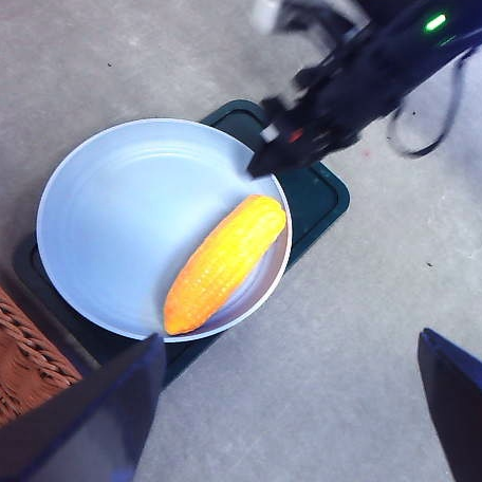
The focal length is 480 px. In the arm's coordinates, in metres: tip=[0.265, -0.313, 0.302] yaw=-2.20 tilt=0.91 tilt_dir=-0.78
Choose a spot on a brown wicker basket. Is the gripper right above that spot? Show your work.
Brown wicker basket: pixel (8, 370)
Going straight down, the gripper lands at: (224, 457)
Offset right in the image ~ -0.149 m
Offset up in the image ~ 0.046 m
Image right, in the arm's axes = (cos(yaw), sin(yaw)) = (cos(-2.20), sin(-2.20)) = (-0.589, -0.808)
Image up, in the arm's axes = (-sin(yaw), cos(yaw)) = (0.808, -0.589)
Move = offset right * image right + offset up * image up = -0.149 * (-0.589, -0.808) + 0.046 * (0.808, -0.589) = (0.125, 0.093) m
New position = tip + move = (0.265, -0.313) + (0.125, 0.093) = (0.390, -0.220) m
Distance to move = sqrt(0.125**2 + 0.093**2) = 0.156 m
Lined up (within 0.02 m)? 0.156 >= 0.02, so no
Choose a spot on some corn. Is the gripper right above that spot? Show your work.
Corn: pixel (235, 246)
Going straight down, the gripper lands at: (224, 457)
Offset right in the image ~ -0.006 m (as if seen from straight overhead; perspective puts the point's pixel right of the landing spot)
Offset up in the image ~ 0.148 m
Image right, in the arm's axes = (cos(yaw), sin(yaw)) = (cos(-2.20), sin(-2.20)) = (-0.589, -0.808)
Image up, in the arm's axes = (-sin(yaw), cos(yaw)) = (0.808, -0.589)
Move = offset right * image right + offset up * image up = -0.006 * (-0.589, -0.808) + 0.148 * (0.808, -0.589) = (0.123, -0.082) m
New position = tip + move = (0.265, -0.313) + (0.123, -0.082) = (0.388, -0.395) m
Distance to move = sqrt(0.123**2 + (-0.082)**2) = 0.148 m
Lined up (within 0.02 m)? 0.148 >= 0.02, so no
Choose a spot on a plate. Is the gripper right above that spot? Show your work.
Plate: pixel (138, 196)
Going straight down, the gripper lands at: (224, 457)
Offset right in the image ~ -0.092 m
Offset up in the image ~ 0.209 m
Image right, in the arm's axes = (cos(yaw), sin(yaw)) = (cos(-2.20), sin(-2.20)) = (-0.589, -0.808)
Image up, in the arm's axes = (-sin(yaw), cos(yaw)) = (0.808, -0.589)
Move = offset right * image right + offset up * image up = -0.092 * (-0.589, -0.808) + 0.209 * (0.808, -0.589) = (0.223, -0.049) m
New position = tip + move = (0.265, -0.313) + (0.223, -0.049) = (0.488, -0.362) m
Distance to move = sqrt(0.223**2 + (-0.049)**2) = 0.228 m
Lined up (within 0.02 m)? 0.228 >= 0.02, so no
